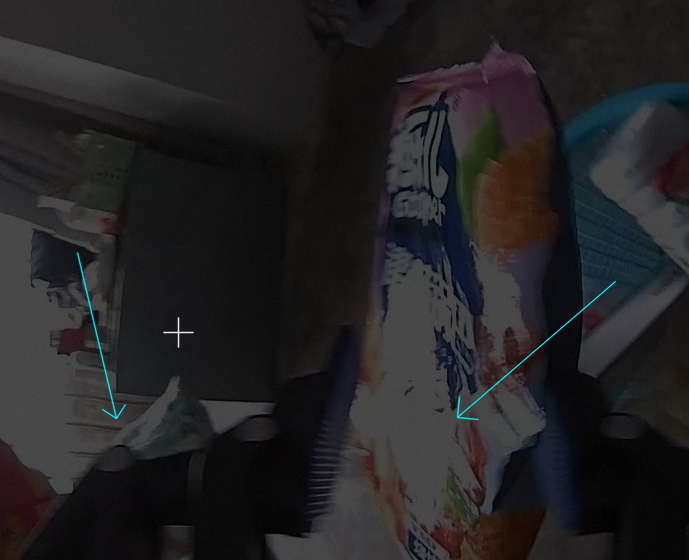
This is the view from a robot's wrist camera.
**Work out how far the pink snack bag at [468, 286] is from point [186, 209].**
Straight line: 110 cm.

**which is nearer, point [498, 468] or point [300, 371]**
The closer one is point [498, 468].

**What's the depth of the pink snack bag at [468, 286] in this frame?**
11 cm, roughly.

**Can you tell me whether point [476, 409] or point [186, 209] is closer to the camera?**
Point [476, 409] sits closer.

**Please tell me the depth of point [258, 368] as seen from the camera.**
About 116 cm from the camera.

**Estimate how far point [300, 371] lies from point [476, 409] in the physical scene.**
About 96 cm, straight-line.

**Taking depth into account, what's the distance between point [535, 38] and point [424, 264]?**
About 59 cm.

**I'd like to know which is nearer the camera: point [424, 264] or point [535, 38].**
Point [424, 264] is closer.

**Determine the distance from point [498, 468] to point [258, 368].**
Estimated: 111 cm.

